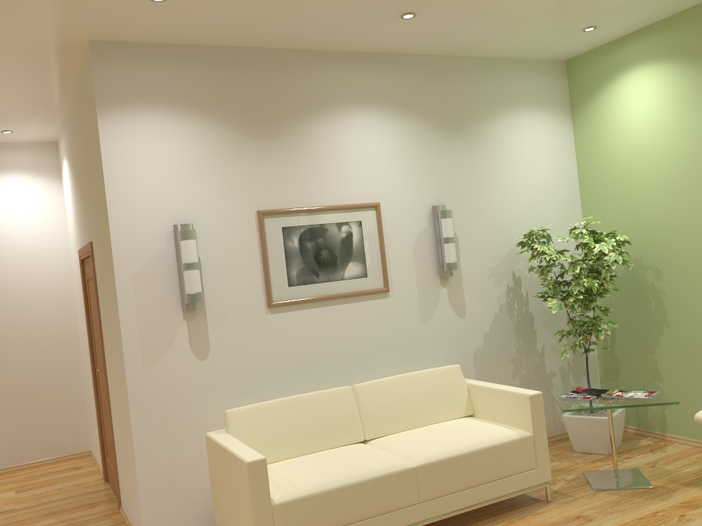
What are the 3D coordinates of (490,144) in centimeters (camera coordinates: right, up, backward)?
(118, 100, -582)

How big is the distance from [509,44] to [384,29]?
1.26 meters

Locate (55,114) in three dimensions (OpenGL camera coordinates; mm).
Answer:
(-2662, 1336, -6153)

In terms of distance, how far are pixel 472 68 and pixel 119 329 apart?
353 centimetres

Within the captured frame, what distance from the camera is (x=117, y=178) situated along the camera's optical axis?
4.45 metres

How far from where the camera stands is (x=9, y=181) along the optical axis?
705 cm

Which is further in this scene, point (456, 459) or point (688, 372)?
point (688, 372)

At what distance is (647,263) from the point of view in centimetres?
568

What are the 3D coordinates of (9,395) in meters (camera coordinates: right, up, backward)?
(-3.48, -1.35, -6.95)

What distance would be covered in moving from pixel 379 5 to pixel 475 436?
285 cm

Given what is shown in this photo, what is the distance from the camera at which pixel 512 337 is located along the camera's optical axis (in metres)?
5.83

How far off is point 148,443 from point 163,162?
1.86 metres

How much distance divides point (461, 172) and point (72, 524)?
162 inches

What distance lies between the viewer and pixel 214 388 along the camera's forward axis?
4.67m

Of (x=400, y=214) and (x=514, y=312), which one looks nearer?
(x=400, y=214)

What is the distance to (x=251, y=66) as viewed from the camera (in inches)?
193

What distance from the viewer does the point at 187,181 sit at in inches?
183

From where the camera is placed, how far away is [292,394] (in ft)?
16.1

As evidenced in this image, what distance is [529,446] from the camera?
4.53m

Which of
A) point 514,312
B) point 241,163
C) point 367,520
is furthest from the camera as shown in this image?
point 514,312

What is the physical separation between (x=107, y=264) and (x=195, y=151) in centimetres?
97

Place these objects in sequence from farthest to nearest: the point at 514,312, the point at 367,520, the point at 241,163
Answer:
the point at 514,312
the point at 241,163
the point at 367,520

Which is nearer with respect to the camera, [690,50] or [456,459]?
[456,459]
